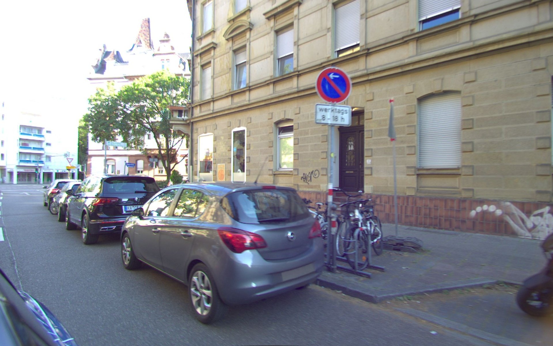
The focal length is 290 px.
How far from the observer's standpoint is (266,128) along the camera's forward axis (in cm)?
1246

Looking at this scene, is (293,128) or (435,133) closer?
(435,133)

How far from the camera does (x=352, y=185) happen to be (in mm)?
10773

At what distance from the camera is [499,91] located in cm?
699

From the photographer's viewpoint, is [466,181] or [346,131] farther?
[346,131]

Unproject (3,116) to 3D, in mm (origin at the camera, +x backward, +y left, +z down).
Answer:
(-61765, 57786, -11684)

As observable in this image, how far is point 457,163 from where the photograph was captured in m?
7.77

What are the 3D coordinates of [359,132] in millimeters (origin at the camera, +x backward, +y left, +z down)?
(-10601, -3205, -1428)

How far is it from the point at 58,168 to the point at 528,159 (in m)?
81.6

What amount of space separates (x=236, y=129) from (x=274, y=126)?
2.46 meters

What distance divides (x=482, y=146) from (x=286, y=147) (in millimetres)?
6747

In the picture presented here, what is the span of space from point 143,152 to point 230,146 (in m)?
35.3

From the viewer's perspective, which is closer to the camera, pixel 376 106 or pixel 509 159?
pixel 509 159

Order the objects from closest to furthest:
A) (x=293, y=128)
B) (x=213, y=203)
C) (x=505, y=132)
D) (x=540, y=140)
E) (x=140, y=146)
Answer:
1. (x=213, y=203)
2. (x=540, y=140)
3. (x=505, y=132)
4. (x=293, y=128)
5. (x=140, y=146)

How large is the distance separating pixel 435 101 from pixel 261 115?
22.4ft

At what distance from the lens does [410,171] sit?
328 inches

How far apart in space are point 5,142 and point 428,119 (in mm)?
82239

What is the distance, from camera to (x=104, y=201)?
645 centimetres

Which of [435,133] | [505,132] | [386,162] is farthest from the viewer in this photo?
[386,162]

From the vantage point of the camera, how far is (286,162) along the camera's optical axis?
1203 cm

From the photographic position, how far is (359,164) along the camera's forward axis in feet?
34.8

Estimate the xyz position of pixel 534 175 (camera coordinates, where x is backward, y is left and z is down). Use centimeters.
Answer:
(-655, -597, 7)

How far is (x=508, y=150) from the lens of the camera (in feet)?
22.5
